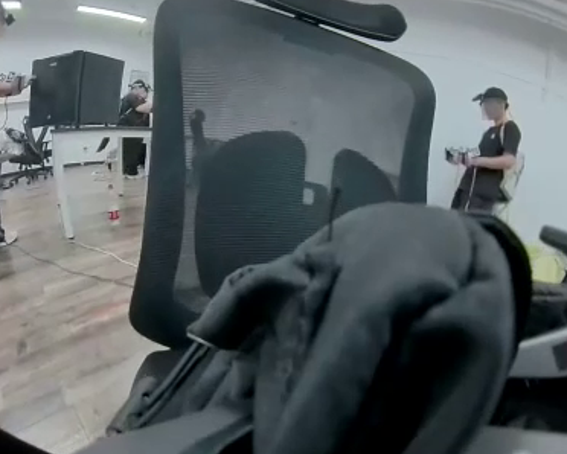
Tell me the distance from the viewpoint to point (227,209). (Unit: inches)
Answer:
11.4 in
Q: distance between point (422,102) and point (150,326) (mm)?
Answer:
628 mm
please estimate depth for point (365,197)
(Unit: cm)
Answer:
37.1 cm
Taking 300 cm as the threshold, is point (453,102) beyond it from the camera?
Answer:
No
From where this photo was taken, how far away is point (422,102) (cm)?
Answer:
42.0 cm
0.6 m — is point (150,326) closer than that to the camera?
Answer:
Yes
